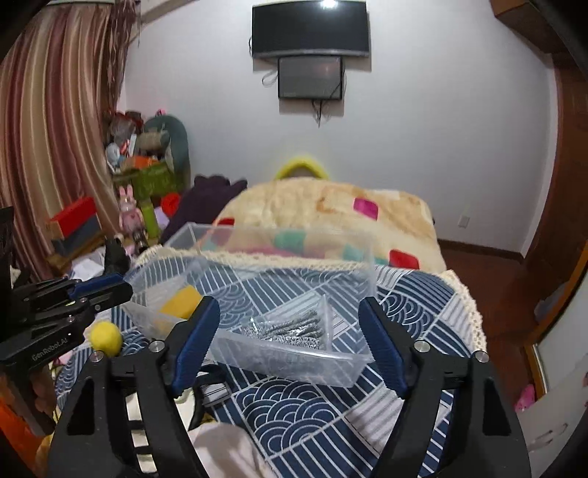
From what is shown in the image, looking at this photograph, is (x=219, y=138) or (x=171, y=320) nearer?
(x=171, y=320)

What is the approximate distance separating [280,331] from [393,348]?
17.8 centimetres

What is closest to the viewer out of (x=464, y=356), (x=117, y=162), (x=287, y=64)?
(x=464, y=356)

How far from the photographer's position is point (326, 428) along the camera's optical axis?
0.476ft

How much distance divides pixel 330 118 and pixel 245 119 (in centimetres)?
58.0

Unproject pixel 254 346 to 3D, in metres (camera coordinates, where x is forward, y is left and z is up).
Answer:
(0.155, 0.025, -0.075)

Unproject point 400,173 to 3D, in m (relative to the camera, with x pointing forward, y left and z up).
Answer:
(1.355, -0.761, 0.479)

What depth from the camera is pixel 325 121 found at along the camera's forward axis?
1300 millimetres

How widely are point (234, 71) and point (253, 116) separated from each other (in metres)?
0.39

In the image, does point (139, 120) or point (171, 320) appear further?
point (139, 120)

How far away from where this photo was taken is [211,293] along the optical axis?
29.8 cm

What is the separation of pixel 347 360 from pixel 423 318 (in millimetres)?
127

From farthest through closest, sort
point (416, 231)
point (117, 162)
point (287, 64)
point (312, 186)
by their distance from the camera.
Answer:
point (117, 162) > point (287, 64) > point (312, 186) > point (416, 231)

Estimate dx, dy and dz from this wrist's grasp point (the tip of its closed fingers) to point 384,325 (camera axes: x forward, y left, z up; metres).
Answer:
(-0.048, -0.037, 0.004)

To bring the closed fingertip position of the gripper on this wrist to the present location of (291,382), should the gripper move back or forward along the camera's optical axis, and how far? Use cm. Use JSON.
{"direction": "forward", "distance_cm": 5.8}

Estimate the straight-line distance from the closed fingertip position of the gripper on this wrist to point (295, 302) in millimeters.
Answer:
149

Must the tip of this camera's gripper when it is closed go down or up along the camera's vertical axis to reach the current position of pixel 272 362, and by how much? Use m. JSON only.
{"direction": "down", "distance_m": 0.059}

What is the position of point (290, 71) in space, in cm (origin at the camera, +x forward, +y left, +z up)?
(109.6, -1.9, 105.6)

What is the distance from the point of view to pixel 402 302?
23.7cm

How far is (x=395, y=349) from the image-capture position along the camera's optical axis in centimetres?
6.8

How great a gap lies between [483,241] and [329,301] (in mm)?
1975

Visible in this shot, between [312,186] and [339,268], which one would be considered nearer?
[339,268]

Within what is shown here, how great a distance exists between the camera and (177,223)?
0.73 m

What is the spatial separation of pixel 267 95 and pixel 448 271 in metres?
1.47

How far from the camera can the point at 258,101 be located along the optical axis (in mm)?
1310

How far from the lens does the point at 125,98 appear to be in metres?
1.39

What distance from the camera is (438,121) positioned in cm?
108.0
